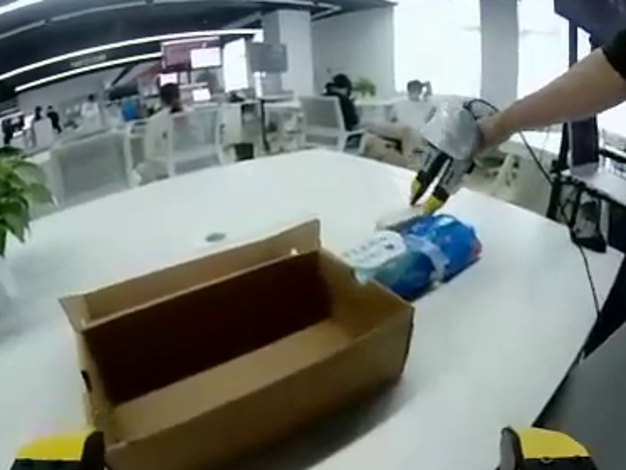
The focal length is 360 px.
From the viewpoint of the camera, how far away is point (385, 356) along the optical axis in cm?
31.0

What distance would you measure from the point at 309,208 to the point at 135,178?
1.54m

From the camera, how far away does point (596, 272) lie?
1.736ft

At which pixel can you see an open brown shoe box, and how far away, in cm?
(240, 353), 38.6 cm

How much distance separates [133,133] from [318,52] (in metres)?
5.32

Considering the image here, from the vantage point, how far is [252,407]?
234mm

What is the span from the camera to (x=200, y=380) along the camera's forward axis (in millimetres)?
347

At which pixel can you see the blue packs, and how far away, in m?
[425,252], 0.489 m

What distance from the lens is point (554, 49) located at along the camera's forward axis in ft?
11.43

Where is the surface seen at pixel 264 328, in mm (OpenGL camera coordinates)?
(-57, -108, -404)

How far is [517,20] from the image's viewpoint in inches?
147.68

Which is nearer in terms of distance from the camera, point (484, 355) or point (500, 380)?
point (500, 380)

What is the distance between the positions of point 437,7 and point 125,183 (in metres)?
5.45

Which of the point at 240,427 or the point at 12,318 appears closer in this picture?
the point at 240,427

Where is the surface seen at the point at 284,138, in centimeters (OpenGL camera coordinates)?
(-38.6, 135.5, -484.3)

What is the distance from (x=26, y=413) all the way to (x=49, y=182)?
174.1cm

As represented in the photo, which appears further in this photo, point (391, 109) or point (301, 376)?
point (391, 109)

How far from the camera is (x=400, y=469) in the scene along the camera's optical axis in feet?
0.82

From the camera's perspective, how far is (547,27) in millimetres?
3434
